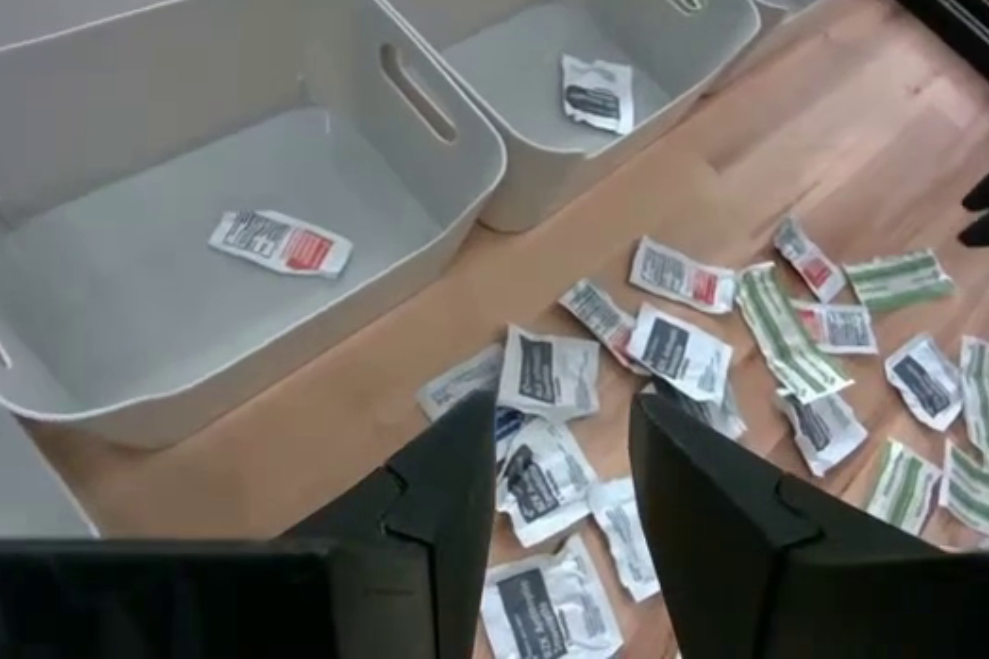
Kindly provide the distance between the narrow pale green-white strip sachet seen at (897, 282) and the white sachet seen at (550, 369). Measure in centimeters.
About 25.9 cm.

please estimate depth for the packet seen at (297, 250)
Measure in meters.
About 0.296 m.

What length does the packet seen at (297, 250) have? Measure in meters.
About 0.061 m.

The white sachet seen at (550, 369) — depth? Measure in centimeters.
About 30.5 cm.

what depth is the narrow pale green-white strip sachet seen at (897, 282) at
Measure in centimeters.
About 40.0 cm.

